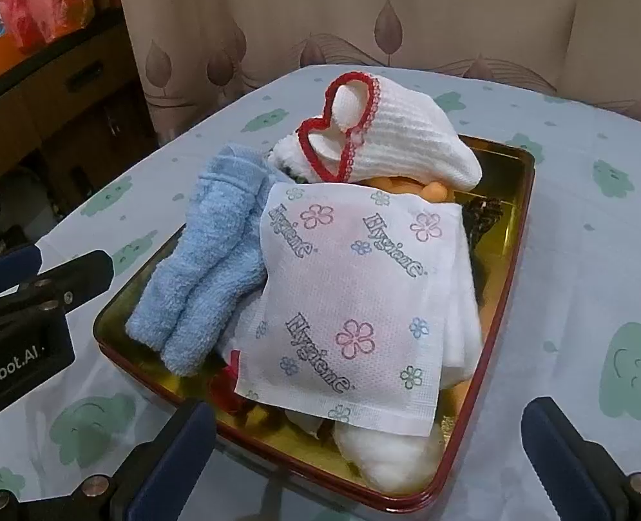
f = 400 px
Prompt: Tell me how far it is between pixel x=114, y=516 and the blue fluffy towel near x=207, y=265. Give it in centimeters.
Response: About 13.1 centimeters

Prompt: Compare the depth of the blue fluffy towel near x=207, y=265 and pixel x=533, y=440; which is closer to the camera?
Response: Pixel x=533, y=440

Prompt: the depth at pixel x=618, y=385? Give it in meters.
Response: About 0.151 meters

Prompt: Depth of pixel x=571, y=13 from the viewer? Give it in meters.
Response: About 0.326 meters

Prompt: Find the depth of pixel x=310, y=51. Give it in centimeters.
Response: About 60.6 centimeters

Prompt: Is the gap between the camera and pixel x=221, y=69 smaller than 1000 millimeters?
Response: Yep

